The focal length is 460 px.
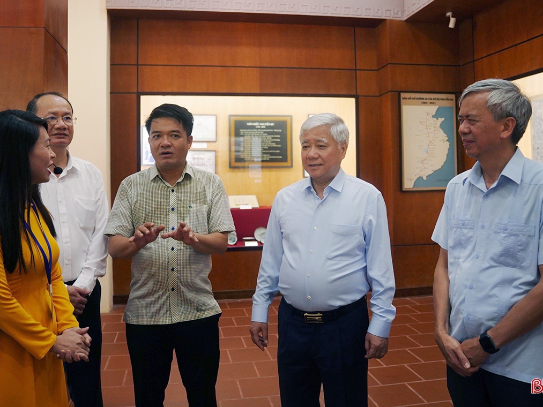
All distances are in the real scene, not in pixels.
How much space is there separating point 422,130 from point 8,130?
5.60 metres

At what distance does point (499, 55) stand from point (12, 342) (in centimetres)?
592

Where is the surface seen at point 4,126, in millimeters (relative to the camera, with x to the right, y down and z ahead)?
(-921, -265, 1603)

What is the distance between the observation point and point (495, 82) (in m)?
1.78

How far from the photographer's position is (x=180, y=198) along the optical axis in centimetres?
232

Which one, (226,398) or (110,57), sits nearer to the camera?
(226,398)

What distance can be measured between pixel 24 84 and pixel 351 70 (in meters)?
4.58

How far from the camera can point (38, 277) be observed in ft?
5.59

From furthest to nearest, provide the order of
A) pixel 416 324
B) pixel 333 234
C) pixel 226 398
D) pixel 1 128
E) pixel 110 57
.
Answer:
pixel 110 57
pixel 416 324
pixel 226 398
pixel 333 234
pixel 1 128

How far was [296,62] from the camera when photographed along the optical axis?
20.8ft

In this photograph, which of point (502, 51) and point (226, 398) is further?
point (502, 51)

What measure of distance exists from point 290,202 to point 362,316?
0.64 metres

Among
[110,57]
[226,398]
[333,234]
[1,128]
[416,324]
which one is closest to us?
[1,128]

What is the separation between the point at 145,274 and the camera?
2255 mm

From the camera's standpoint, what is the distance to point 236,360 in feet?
13.1

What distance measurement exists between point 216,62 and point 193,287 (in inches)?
177

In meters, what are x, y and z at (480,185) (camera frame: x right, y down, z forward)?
(0.85, -0.07, 1.88)

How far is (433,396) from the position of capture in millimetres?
3264

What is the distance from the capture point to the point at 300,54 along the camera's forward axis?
6.33 m

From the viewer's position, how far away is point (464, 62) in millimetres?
6330

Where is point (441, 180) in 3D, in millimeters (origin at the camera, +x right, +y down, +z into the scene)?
(2340, -314, 6378)

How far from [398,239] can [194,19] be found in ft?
13.0

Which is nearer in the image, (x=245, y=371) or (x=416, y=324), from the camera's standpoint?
(x=245, y=371)
